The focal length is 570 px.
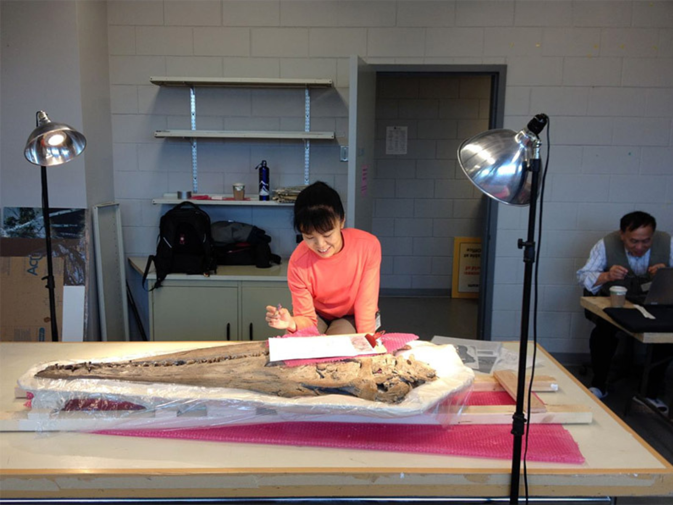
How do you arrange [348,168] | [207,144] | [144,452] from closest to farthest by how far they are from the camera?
[144,452]
[348,168]
[207,144]

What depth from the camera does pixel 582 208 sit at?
3.95 metres

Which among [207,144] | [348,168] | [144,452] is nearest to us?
[144,452]

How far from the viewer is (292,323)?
2.15 m

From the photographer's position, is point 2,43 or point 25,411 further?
point 2,43

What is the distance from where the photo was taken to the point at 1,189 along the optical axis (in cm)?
353

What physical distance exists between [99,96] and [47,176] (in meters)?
0.64

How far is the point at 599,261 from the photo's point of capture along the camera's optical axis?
3432mm

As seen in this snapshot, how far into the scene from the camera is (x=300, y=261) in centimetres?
230

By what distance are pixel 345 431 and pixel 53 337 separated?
140 cm

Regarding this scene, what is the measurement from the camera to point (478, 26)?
3.82m

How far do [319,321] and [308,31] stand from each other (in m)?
2.31

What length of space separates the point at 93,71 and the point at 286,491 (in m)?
3.22

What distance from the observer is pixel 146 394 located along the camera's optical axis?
1.56m

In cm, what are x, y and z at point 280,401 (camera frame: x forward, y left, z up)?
(152, 15, -39)

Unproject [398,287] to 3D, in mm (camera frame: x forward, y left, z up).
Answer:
(5754, -622, -348)

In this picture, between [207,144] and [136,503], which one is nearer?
[136,503]

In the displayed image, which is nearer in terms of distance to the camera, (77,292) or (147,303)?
(77,292)

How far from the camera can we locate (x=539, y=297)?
3975 millimetres

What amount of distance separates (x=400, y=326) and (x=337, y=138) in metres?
1.72

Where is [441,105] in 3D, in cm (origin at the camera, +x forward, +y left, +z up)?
(550, -100, 141)

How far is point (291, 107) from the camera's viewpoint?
398 cm

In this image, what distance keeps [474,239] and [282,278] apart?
2658mm
